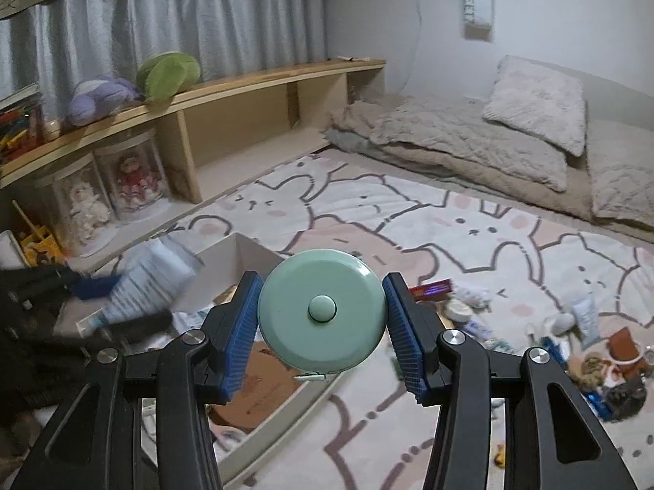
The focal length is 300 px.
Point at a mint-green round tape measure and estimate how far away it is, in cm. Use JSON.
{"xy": [321, 304], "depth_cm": 10.2}
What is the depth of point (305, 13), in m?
1.214
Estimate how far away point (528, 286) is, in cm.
47.6
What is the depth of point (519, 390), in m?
0.057
